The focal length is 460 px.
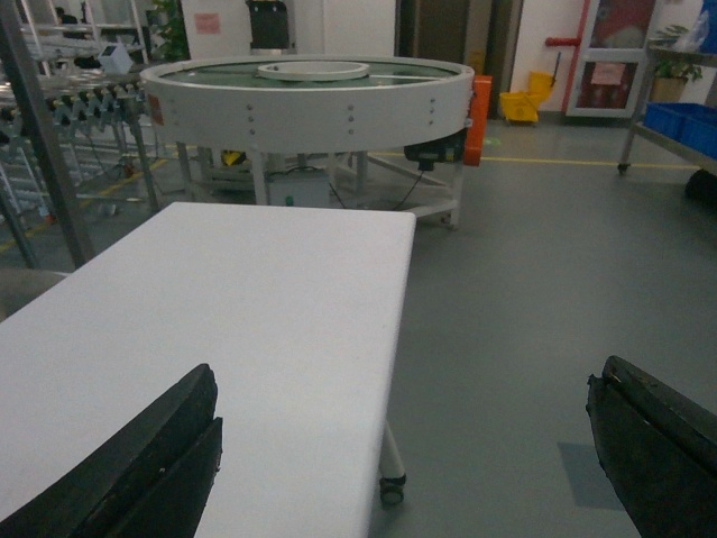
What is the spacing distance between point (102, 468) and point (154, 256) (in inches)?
28.67

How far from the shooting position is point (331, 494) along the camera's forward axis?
351 mm

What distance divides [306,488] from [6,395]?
1.103 ft

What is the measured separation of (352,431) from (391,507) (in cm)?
88.5

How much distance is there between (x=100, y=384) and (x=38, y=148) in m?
0.798

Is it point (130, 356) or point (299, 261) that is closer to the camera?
point (130, 356)

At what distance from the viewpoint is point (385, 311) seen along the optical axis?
58.6cm

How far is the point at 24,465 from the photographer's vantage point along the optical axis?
1.271 ft

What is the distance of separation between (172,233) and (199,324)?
12.05 inches

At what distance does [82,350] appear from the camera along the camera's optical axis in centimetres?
52.5

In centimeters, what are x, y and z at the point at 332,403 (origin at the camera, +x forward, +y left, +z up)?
(44.1, 2.5, -13.2)

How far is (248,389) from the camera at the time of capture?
46.3 cm

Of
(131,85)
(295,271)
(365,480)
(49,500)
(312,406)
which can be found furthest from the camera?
(131,85)

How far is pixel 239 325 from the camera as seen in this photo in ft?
1.862

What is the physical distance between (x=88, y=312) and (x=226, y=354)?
0.725ft

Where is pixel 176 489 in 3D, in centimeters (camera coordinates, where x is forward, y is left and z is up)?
(8.4, 3.4, -4.1)

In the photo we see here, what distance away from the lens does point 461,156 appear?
2.302 meters

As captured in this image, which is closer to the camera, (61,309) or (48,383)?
(48,383)

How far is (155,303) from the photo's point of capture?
2.014ft

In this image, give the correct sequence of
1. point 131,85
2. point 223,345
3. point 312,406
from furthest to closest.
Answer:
1. point 131,85
2. point 223,345
3. point 312,406

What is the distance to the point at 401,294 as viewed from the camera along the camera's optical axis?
62.5 cm

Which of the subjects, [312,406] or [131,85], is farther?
[131,85]

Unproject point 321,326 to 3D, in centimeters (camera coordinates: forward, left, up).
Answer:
(56.1, 4.6, -7.1)
